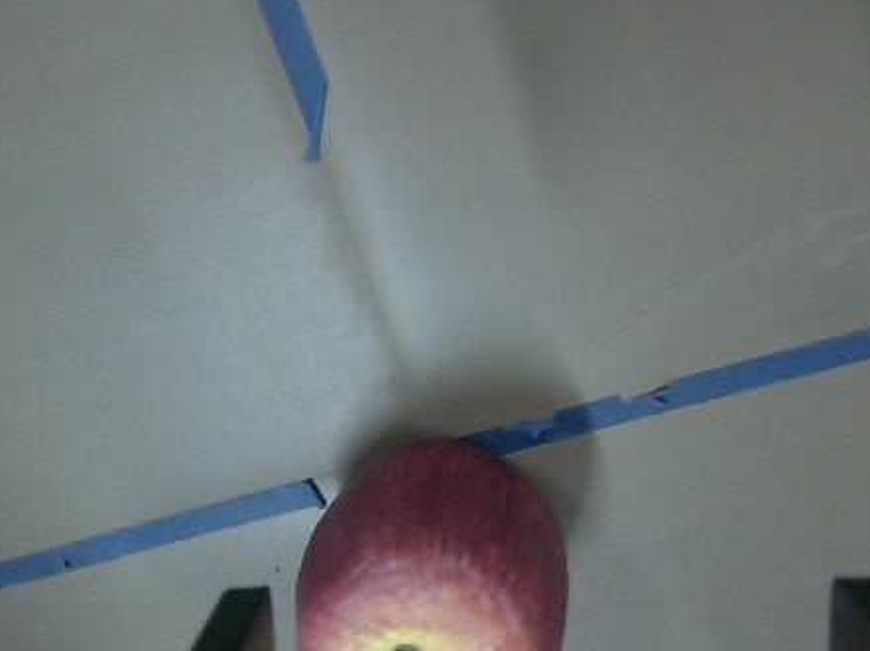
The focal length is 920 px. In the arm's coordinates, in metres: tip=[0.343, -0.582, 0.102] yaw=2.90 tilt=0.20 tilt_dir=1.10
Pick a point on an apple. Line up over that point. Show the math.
Apple: pixel (432, 573)
Going straight down, the gripper lands at: (536, 355)
Gap right in the image ≈ -0.027 m
Gap up in the image ≈ -0.032 m
Image right, in the arm's axes = (cos(yaw), sin(yaw)) = (cos(2.90), sin(2.90)) = (-0.971, 0.239)
Image up, in the arm's axes = (-sin(yaw), cos(yaw)) = (-0.239, -0.971)
Move = gap right × image right + gap up × image up = -0.027 × (-0.971, 0.239) + (-0.032) × (-0.239, -0.971) = (0.034, 0.025) m
Target = tip + move = (0.343, -0.582) + (0.034, 0.025) = (0.377, -0.557) m
Length of the move = √(0.034² + 0.025²) = 0.042 m
Already lined up (within 0.02 m)? 0.042 ≥ 0.02, so no
